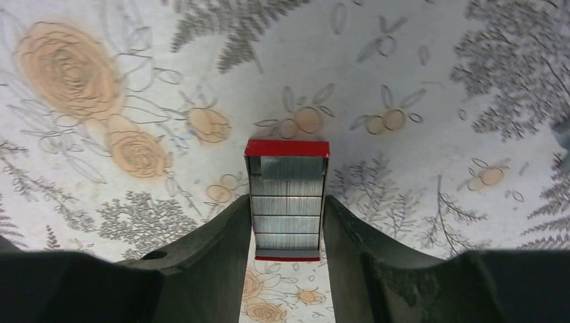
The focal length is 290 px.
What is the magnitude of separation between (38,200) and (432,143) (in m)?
0.205

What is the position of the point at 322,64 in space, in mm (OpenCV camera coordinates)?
(14, -39, 113)

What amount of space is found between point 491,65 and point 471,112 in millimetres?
20

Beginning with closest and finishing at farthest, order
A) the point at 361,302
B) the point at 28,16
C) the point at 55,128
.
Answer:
the point at 361,302 → the point at 28,16 → the point at 55,128

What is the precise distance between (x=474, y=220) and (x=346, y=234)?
0.107 metres

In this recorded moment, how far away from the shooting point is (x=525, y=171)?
138mm

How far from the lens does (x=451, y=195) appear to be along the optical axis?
5.80 inches

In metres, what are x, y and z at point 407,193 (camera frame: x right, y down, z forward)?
(0.061, 0.015, 0.147)

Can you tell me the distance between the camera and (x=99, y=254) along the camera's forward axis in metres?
0.180

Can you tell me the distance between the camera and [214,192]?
0.492ft

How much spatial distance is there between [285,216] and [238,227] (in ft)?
0.116

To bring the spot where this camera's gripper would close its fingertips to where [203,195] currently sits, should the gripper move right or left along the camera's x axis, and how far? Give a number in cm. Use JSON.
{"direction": "left", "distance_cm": 4.3}

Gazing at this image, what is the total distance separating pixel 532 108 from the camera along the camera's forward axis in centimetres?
12.0

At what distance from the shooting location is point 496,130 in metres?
0.126

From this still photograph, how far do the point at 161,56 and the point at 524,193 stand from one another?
18.1 cm

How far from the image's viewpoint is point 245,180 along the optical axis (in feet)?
0.476

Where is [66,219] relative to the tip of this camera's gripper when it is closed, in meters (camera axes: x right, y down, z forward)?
(-0.125, 0.013, 0.014)

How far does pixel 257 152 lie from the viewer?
0.406ft

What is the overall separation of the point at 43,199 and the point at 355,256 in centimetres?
17.0

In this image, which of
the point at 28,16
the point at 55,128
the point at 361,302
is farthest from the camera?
the point at 55,128

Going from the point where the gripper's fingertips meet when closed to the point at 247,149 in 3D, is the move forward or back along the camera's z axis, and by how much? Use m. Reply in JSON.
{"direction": "back", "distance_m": 0.023}

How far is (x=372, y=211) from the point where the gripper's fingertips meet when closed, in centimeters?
4.7

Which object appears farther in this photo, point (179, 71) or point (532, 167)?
point (532, 167)

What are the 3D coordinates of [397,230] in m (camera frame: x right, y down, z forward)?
(0.062, 0.037, 0.162)

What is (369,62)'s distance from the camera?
11.2cm

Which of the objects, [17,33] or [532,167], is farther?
[532,167]

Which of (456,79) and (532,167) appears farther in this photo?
(532,167)
